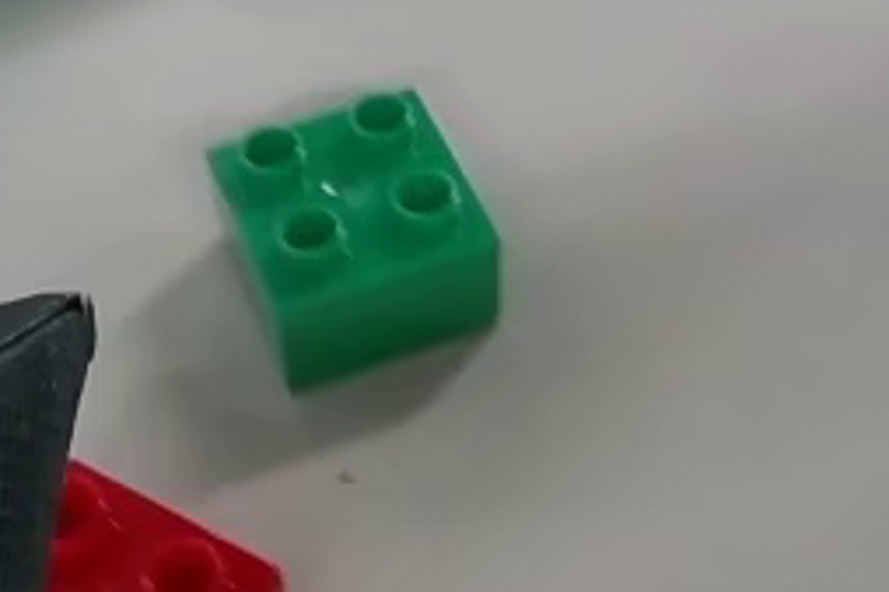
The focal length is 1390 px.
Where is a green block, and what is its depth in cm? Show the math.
Position in the image: (362, 225)
Opposite edges: (325, 114), (403, 350)
Size in the image = √((403 - 325)² + (350 - 114)²) = 249 px
Actual size ≈ 3.6 cm
Distance from the camera = focal length · actual size / size in the image = 1390 · 3.6 / 249 = 20.1 cm
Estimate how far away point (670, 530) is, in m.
0.182
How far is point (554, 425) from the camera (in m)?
0.193
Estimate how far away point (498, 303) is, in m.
0.198
